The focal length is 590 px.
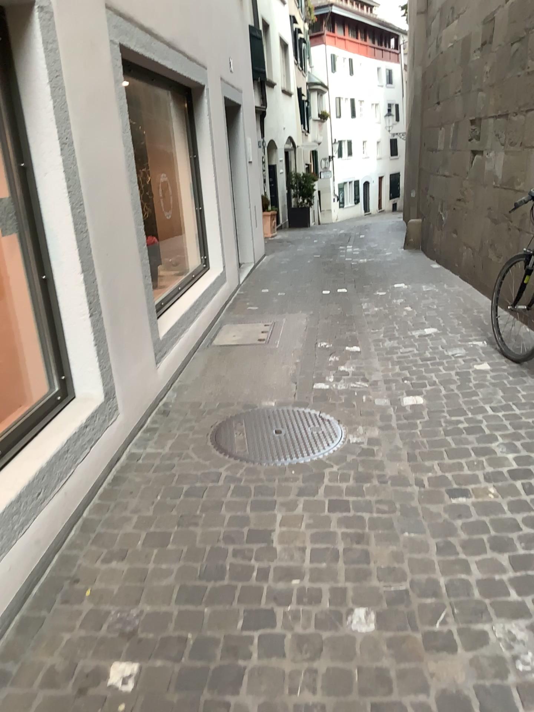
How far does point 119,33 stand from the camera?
3.30 m

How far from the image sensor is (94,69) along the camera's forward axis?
287 cm

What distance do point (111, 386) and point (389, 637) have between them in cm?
177

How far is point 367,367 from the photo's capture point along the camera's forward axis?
162 inches

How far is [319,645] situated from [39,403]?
1650 millimetres

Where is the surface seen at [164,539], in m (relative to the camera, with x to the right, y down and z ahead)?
(-0.42, 0.74, 2.37)

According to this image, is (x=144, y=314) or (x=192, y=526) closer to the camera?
(x=192, y=526)

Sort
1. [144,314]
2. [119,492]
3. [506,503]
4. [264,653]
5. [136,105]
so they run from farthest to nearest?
1. [136,105]
2. [144,314]
3. [119,492]
4. [506,503]
5. [264,653]

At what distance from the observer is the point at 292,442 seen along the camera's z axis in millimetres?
3104

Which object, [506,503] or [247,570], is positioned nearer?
[247,570]

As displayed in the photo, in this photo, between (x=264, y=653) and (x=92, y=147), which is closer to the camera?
(x=264, y=653)

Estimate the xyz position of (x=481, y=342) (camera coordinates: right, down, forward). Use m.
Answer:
(1.55, -0.09, 4.32)

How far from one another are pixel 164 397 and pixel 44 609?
180cm

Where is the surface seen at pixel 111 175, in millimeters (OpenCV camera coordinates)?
(-793, -903, 2996)

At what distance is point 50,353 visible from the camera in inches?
109

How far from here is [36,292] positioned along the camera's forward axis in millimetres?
2699

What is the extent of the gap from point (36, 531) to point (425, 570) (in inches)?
55.4

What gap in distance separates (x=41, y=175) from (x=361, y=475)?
1.94 m

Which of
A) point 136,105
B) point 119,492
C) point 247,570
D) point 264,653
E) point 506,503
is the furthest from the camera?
point 136,105

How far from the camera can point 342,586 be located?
6.76ft

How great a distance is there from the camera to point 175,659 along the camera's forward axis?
1.81 meters

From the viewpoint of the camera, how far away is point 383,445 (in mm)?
3020

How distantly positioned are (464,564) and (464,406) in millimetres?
1374
